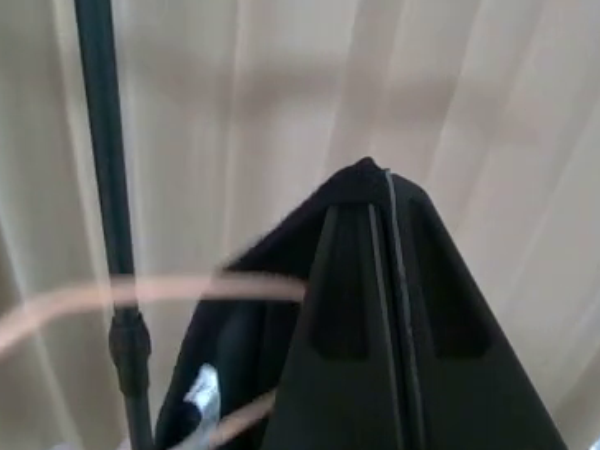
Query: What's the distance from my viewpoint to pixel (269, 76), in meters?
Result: 0.548
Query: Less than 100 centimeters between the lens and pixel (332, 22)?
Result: yes
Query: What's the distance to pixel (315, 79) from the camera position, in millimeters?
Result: 557
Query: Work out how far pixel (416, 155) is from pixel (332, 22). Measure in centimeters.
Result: 21.2
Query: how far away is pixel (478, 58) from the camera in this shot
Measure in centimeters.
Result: 58.1
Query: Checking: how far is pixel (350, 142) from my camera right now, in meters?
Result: 0.621
